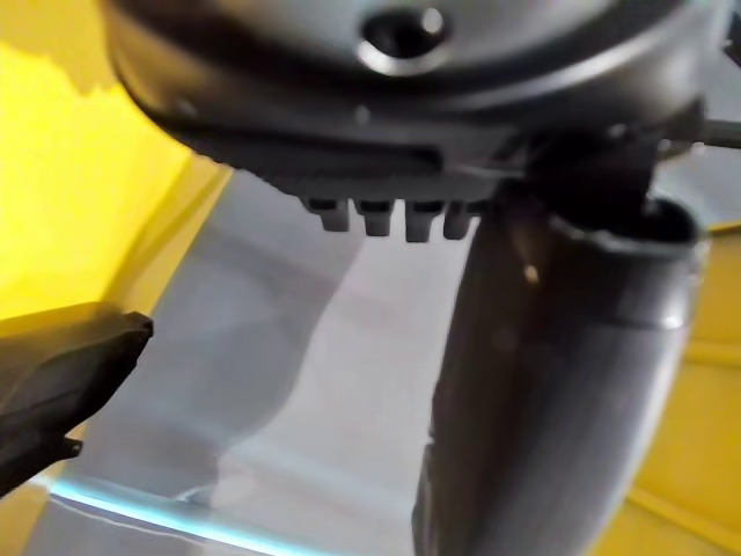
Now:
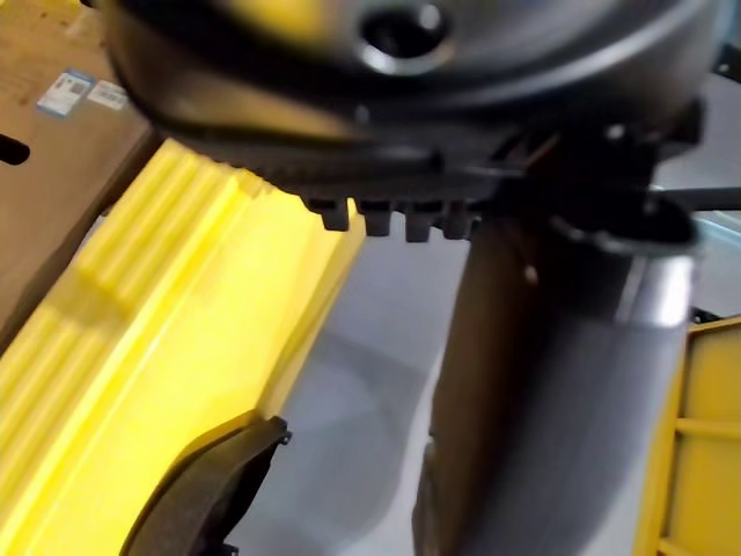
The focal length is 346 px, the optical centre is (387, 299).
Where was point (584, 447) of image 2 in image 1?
on the gripper
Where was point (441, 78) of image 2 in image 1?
on the gripper
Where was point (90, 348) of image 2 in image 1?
out of view
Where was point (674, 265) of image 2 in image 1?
on the gripper
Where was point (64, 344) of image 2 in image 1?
out of view
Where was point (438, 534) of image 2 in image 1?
on the gripper
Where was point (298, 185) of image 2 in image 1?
on the gripper
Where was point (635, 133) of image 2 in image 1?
on the gripper
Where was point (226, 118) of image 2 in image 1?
on the gripper
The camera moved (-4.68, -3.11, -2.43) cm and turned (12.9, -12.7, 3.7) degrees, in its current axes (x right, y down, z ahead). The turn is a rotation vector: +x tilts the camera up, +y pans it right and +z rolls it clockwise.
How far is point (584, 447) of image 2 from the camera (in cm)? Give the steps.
Same point in image 1: it moves with the camera, so can't triangulate
Estimated depth ≈ 5.1 cm
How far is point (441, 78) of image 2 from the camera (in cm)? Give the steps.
Same point in image 1: it moves with the camera, so can't triangulate
Estimated depth ≈ 4.2 cm
